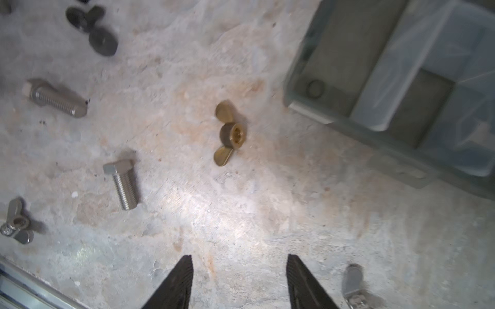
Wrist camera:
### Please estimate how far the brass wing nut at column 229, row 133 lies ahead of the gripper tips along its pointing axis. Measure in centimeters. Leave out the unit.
9.1

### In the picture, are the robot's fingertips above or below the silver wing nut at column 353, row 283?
above

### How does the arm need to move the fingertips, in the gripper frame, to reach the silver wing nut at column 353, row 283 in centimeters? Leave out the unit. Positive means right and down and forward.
(+11.7, +9.1, +4.3)

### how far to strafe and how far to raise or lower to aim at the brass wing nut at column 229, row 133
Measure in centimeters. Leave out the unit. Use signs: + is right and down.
(-0.7, -4.0)

